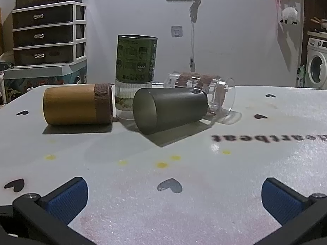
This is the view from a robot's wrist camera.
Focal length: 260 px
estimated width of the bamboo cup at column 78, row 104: 0.072 m
